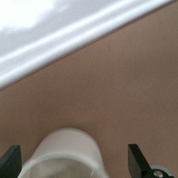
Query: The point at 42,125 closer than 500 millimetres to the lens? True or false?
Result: true
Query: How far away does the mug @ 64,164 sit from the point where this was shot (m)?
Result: 0.240 metres
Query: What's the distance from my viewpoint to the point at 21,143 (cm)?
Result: 25.2 centimetres
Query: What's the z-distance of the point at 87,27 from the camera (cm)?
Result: 22.7 centimetres
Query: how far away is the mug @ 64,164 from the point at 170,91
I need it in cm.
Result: 17.4 centimetres
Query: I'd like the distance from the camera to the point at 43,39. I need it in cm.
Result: 23.1 centimetres
